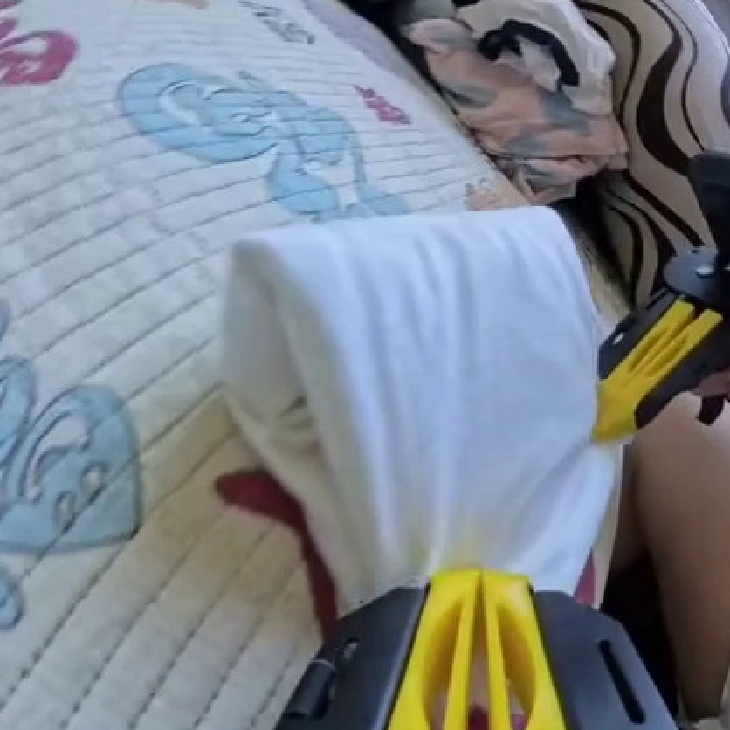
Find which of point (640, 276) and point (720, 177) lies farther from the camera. point (640, 276)
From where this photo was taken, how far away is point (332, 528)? approx. 12.5 centimeters
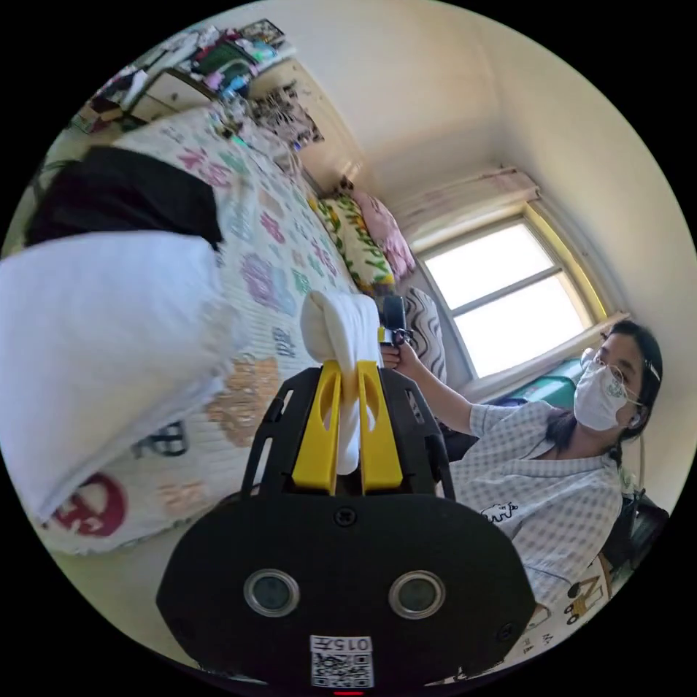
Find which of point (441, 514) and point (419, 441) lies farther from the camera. point (419, 441)
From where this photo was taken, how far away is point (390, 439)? approx. 7.3 centimeters
